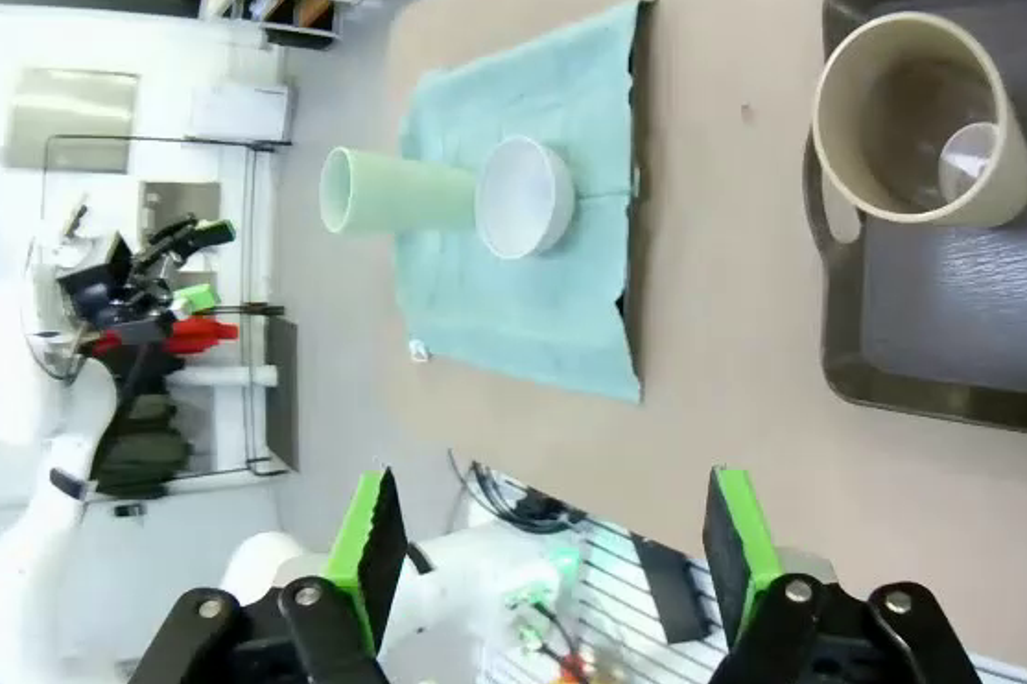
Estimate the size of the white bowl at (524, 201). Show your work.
Actual span ≈ 11.2 cm
Edge pixels: (525, 137), (525, 255)
Span in the image = 255 − 137 = 118 px
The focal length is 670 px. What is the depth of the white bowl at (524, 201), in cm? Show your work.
Depth = focal length × actual span / span in the image = 670 × 11.2 / 118 = 63.6 cm
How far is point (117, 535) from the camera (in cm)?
337.3
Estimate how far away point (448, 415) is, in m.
0.804
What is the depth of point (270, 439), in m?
4.073
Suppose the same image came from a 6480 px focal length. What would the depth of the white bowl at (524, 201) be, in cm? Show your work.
Depth = focal length × actual span / span in the image = 6480 × 11.2 / 118 = 615.1 cm
